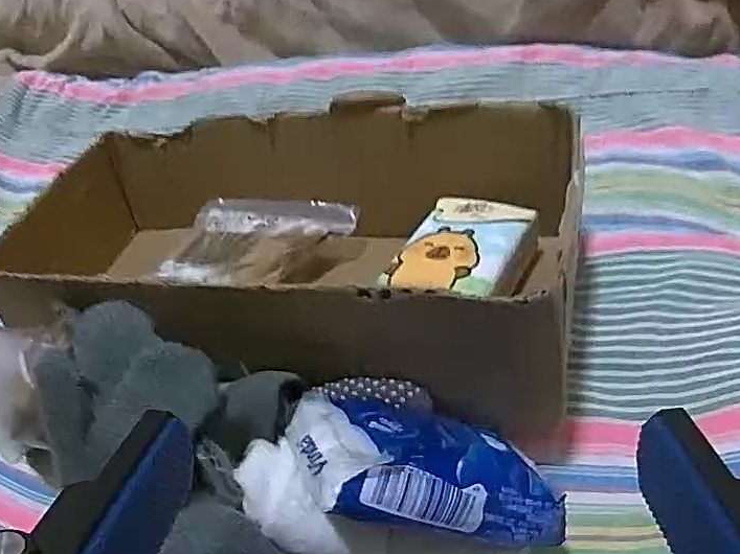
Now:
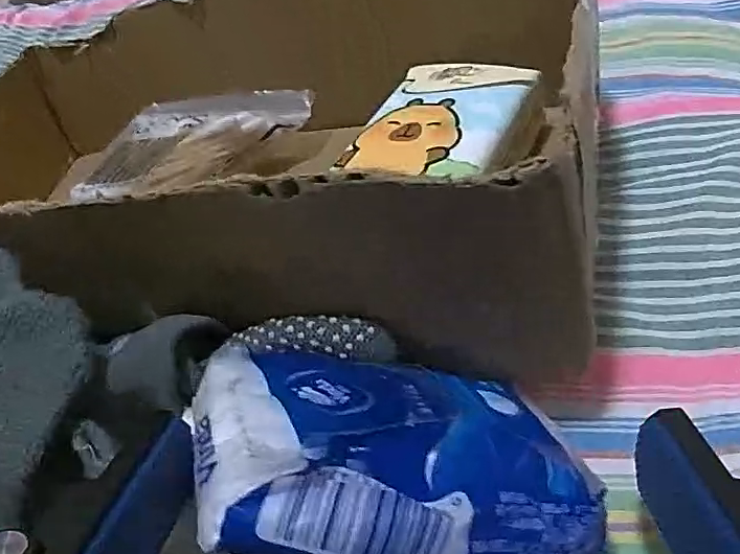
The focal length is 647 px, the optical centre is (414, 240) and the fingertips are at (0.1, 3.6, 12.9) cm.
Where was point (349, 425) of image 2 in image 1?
[408, 443]
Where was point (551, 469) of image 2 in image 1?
[531, 481]
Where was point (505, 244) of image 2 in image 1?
[511, 342]
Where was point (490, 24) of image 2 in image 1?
[503, 172]
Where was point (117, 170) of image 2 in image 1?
[202, 255]
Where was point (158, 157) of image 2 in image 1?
[239, 248]
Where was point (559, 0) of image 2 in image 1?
[558, 163]
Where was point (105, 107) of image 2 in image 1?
[173, 194]
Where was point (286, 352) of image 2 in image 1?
[356, 400]
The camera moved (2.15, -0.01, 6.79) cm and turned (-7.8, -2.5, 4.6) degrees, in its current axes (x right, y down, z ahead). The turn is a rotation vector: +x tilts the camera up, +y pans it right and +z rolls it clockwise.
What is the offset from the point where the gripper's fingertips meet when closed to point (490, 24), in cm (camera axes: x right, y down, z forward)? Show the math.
Match in image 1: (503, 172)
Lens distortion: too large to triangulate
Depth ≈ 20.5 cm
Right of the camera ≈ 2.5 cm
Down from the camera ≈ -7.2 cm
From the fingertips = (right, down, depth) - fingertips = (2.5, -7.2, 20.5) - (0.1, 3.6, 12.9) = (2.4, -10.8, 7.6) cm
Is that point where the fingertips would close? no
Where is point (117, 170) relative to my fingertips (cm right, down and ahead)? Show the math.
Match in image 1: (202, 255)
Lens distortion: too large to triangulate
Depth ≈ 20.6 cm
Right of the camera ≈ -10.3 cm
Down from the camera ≈ -2.4 cm
From the fingertips = (right, down, depth) - fingertips = (-10.3, -2.4, 20.6) - (0.1, 3.6, 12.9) = (-10.4, -6.0, 7.7) cm
Is that point where the fingertips would close? no
